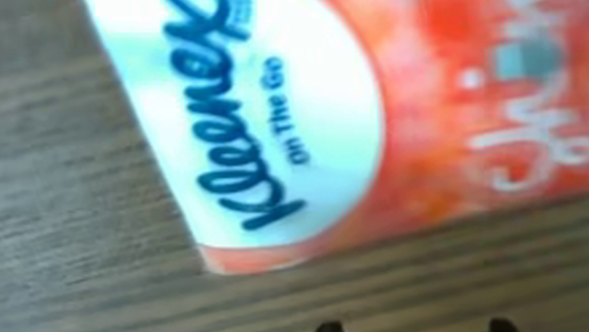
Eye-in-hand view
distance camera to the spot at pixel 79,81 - 9.7 cm
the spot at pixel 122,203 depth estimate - 10.9 cm
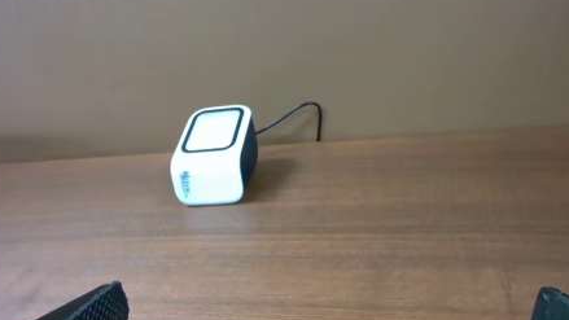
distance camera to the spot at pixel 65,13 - 65.6 cm
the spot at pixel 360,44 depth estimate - 56.7 cm
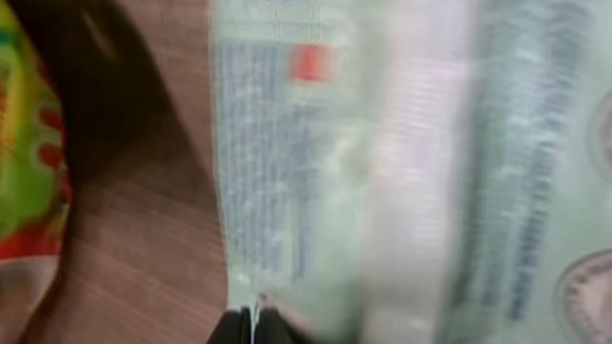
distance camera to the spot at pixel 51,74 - 14.3 cm
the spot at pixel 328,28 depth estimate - 10.3 cm
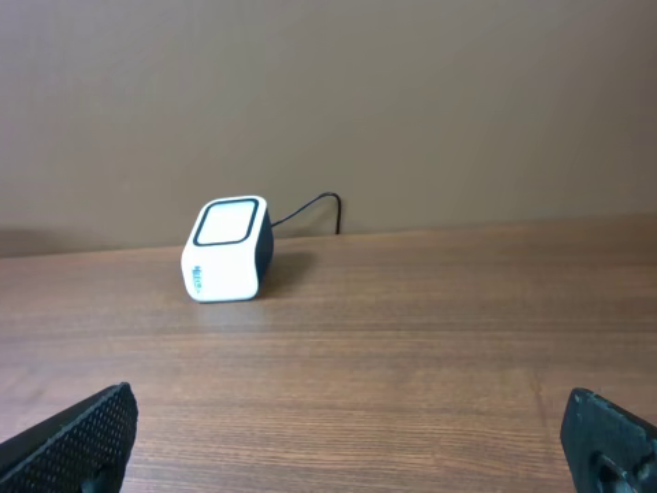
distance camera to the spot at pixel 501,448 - 28.8 cm
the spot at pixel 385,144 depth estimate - 58.2 cm
